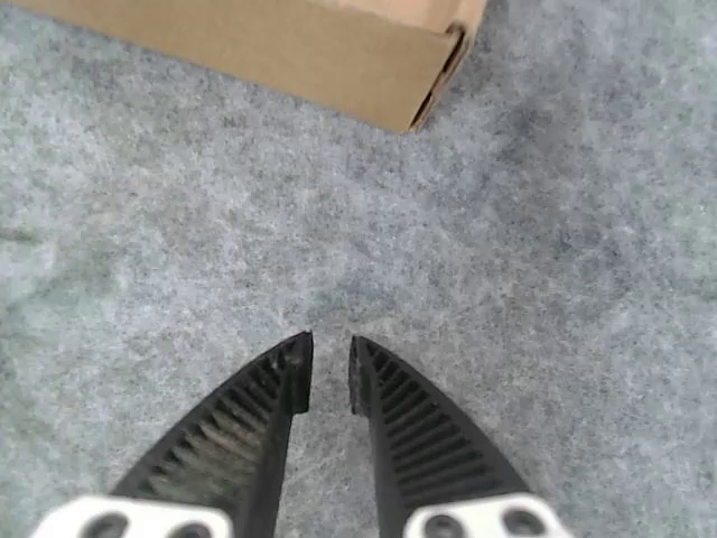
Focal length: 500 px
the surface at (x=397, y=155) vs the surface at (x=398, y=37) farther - the surface at (x=397, y=155)
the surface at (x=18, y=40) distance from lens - 6 in
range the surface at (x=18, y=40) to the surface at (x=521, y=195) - 7 in
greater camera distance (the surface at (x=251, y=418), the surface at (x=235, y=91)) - the surface at (x=235, y=91)
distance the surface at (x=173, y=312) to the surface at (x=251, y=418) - 3 in
